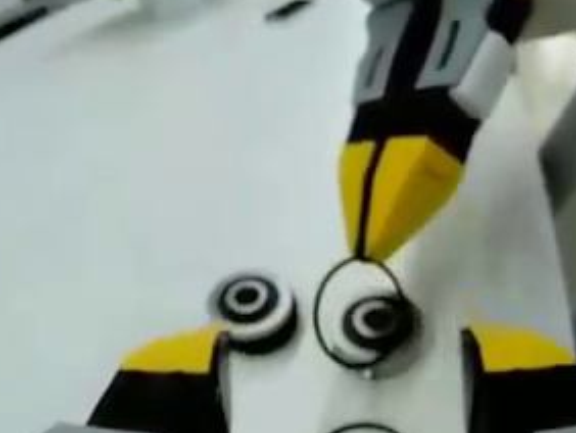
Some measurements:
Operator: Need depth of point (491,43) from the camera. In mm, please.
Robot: 139 mm
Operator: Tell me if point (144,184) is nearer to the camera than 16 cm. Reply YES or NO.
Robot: NO
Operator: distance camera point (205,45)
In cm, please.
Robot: 57.1 cm
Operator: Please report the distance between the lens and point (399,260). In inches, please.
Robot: 9.3 in
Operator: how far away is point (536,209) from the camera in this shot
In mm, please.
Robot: 242 mm
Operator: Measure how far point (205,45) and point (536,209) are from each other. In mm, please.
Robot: 490 mm
